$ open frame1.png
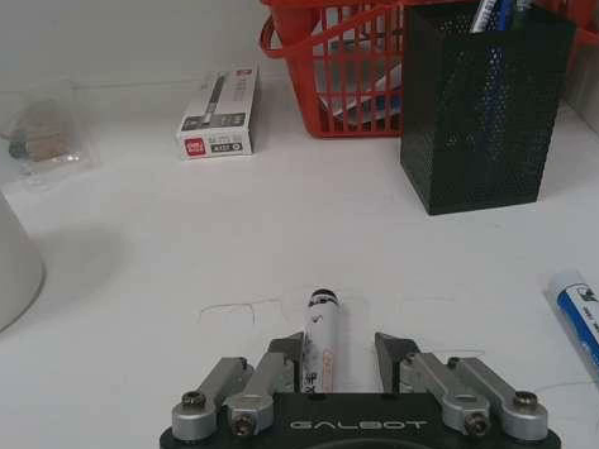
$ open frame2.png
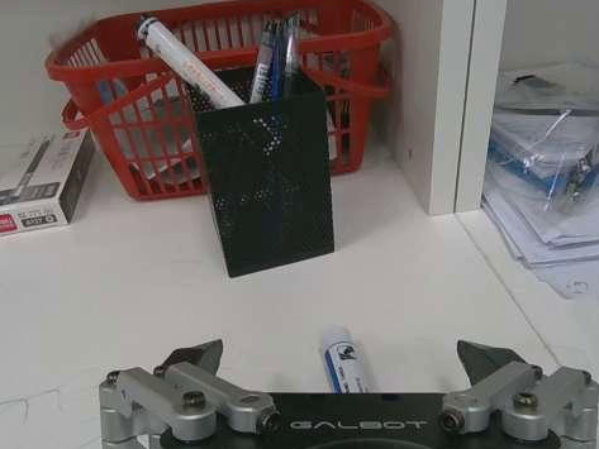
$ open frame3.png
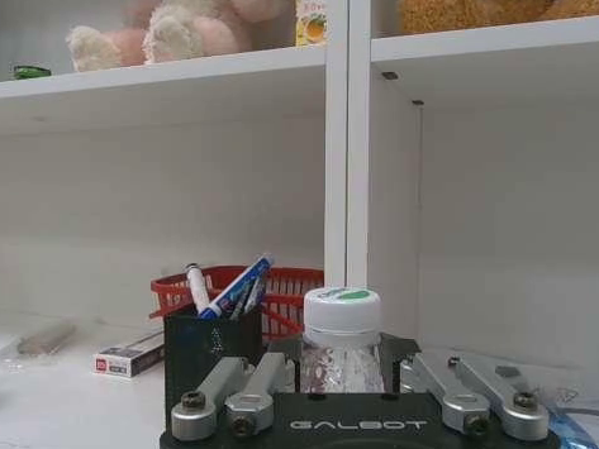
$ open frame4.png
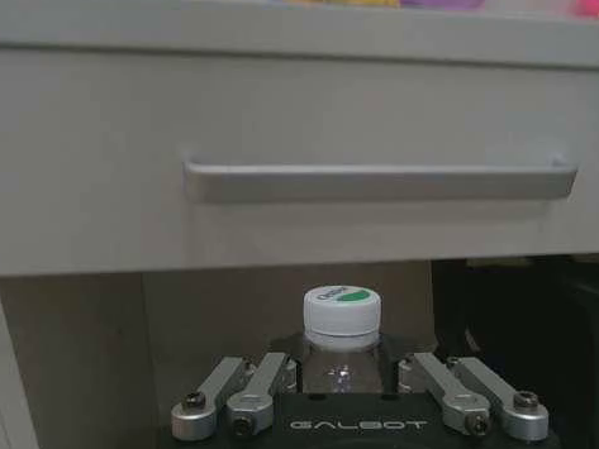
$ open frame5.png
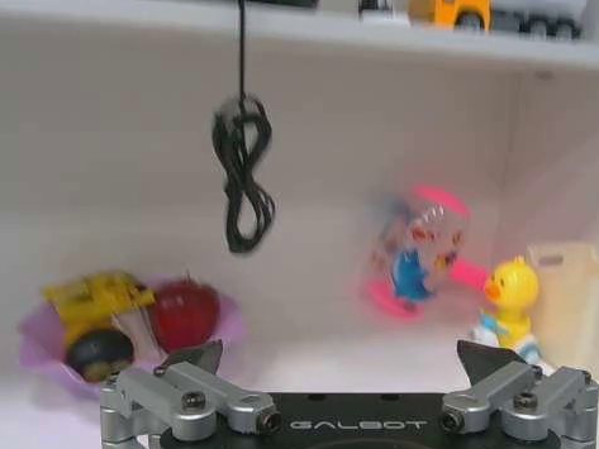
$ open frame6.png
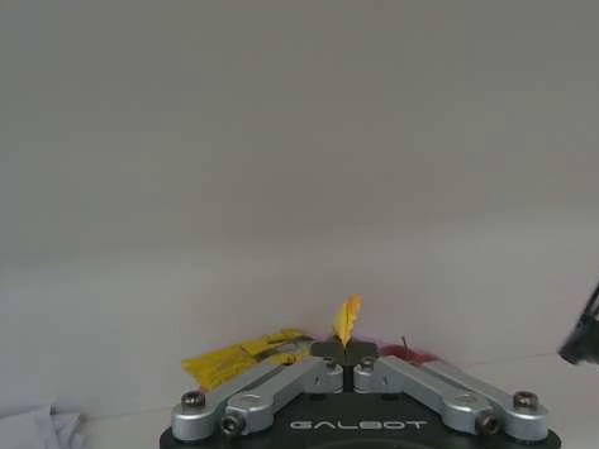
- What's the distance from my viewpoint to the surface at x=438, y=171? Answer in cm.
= 45.4
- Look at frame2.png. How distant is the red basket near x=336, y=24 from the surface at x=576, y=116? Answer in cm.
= 23.5
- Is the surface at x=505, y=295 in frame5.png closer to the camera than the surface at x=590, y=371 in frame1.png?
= No
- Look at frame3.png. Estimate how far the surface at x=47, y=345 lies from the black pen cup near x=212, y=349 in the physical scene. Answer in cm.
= 36.5
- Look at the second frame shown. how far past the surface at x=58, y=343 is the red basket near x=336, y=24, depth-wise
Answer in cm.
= 19.6
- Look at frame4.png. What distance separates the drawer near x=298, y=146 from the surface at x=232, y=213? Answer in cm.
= 5.4
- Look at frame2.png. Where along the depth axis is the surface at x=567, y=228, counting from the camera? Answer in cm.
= 30.1
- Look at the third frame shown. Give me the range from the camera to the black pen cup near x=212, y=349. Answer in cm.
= 44.0
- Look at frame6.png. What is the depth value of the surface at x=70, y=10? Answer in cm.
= 38.7
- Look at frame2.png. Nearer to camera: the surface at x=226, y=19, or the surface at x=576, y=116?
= surface at x=576, y=116
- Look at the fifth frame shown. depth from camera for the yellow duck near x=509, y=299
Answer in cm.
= 52.8
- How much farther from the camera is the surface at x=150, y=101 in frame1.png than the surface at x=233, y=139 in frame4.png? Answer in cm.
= 24.2
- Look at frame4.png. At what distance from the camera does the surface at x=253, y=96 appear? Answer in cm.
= 26.5
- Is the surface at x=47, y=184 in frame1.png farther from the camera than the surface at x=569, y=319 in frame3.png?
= No
